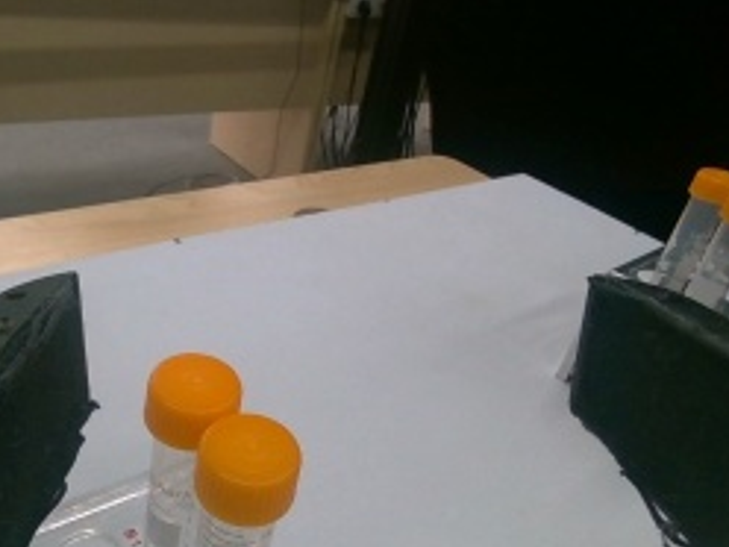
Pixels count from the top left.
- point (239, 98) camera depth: 1.720 metres.
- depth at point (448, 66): 1.544 metres.
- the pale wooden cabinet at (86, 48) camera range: 1.414 metres.
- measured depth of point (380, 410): 0.325 metres.
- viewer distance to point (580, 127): 1.306 metres.
